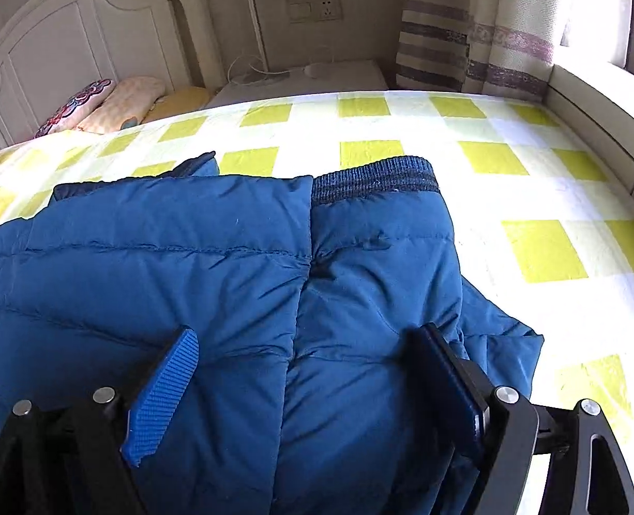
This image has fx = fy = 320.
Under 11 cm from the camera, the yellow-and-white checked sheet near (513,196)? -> No.
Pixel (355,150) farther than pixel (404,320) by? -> 16.2 cm.
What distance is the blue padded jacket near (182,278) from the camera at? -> 12.6 cm.
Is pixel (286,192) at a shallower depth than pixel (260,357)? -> No.
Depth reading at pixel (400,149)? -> 27.1 cm.
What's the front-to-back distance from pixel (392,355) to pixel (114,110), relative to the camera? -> 66.5 cm.
